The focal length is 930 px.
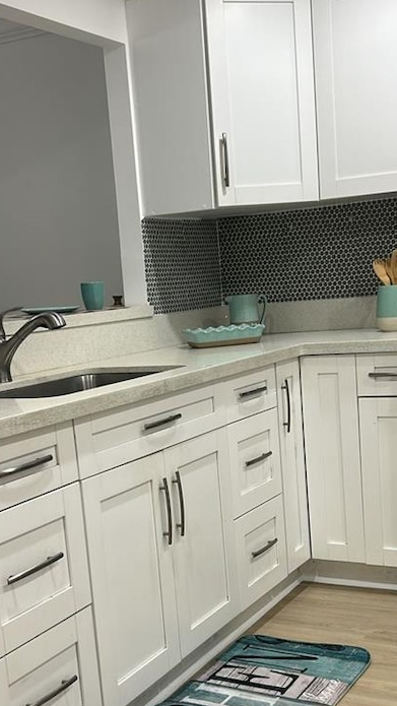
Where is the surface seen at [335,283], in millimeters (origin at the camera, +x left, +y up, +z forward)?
(-573, 285, 3929)

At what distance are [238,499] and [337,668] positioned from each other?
0.60 m

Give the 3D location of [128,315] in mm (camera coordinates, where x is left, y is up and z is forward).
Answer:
(266, 141, 3550)

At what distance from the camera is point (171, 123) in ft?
11.5

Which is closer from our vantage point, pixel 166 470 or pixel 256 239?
pixel 166 470

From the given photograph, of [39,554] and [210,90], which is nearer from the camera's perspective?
[39,554]

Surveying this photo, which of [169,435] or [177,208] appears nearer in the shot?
[169,435]

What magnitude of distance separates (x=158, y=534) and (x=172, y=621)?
0.86 ft

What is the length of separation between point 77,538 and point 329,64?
217cm

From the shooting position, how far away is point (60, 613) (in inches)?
81.9

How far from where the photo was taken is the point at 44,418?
2037mm

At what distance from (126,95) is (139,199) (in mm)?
378

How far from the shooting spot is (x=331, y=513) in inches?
132

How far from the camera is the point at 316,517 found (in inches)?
133

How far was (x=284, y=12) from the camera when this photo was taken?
11.6ft

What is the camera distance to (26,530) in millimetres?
1992

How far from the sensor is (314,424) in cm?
336

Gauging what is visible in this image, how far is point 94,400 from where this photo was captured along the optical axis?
2.21 metres

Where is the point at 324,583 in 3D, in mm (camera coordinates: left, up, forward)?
(-475, -867, 3438)

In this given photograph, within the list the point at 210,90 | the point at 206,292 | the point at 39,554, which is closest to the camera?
the point at 39,554

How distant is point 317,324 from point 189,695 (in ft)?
6.04

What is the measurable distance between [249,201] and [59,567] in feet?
6.07

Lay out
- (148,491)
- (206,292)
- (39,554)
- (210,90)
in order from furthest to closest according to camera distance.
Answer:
1. (206,292)
2. (210,90)
3. (148,491)
4. (39,554)
